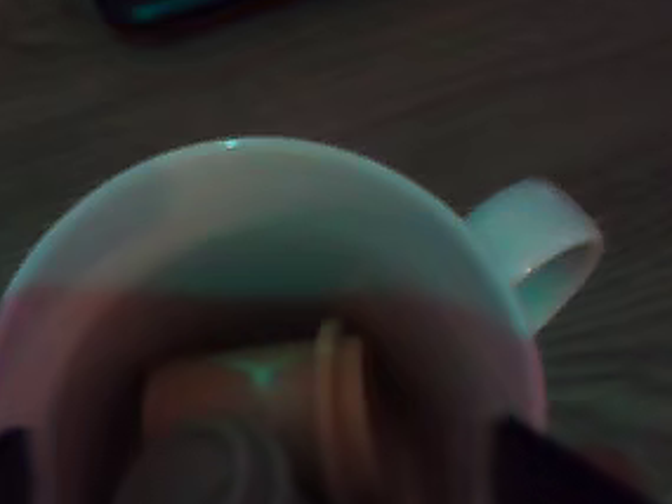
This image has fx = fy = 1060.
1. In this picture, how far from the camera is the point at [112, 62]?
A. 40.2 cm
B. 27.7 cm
B
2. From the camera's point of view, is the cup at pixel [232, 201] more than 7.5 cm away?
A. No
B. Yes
B
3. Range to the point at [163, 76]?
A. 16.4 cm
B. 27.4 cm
B
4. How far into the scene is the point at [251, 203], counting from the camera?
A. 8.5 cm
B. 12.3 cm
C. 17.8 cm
C
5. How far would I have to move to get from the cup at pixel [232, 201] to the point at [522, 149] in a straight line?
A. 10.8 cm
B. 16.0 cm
A
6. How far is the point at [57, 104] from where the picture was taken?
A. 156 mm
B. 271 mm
B
